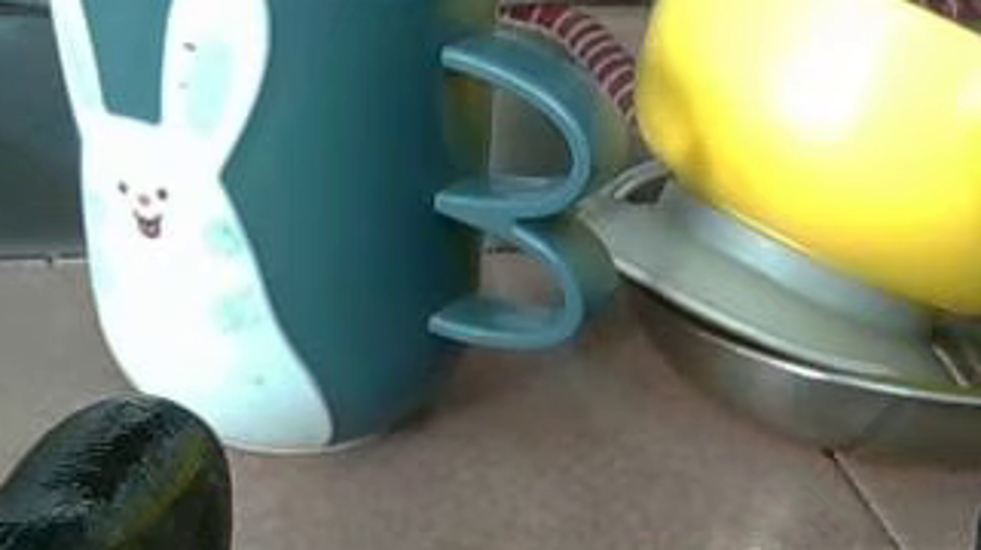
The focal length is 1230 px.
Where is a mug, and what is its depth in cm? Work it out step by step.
Location: (294, 203)
Edges: (84, 180), (603, 180)
Apparent size = 603 - 84 = 519 px
Actual size ≈ 9.5 cm
Depth = focal length * actual size / apparent size = 1230 * 9.5 / 519 = 22.5 cm
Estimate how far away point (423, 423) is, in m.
0.26
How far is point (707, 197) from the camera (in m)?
0.25
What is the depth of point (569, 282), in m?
0.22
